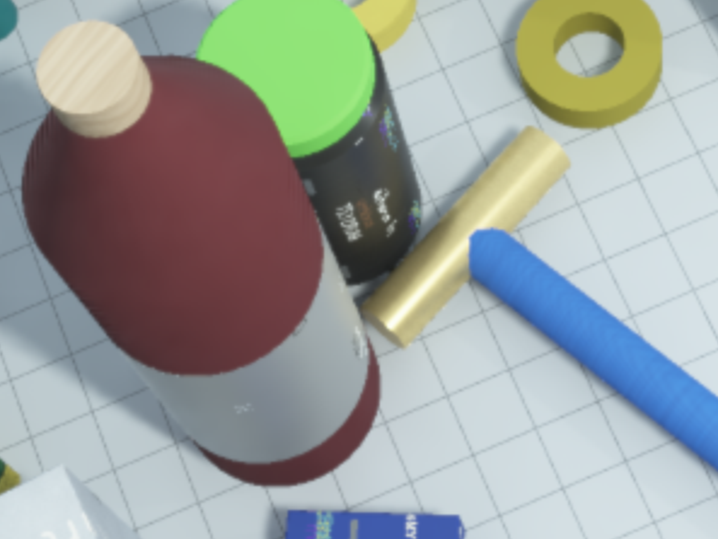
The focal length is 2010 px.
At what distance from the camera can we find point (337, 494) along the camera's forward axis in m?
0.855

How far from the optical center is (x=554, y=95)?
88.6 cm

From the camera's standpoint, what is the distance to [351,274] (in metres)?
0.869

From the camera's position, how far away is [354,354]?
2.623ft

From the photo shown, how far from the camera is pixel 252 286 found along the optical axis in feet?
2.180

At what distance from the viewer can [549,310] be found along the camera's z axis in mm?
845

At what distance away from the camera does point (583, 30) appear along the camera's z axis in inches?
35.98

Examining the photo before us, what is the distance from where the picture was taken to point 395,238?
861mm

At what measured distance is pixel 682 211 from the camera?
0.878 meters
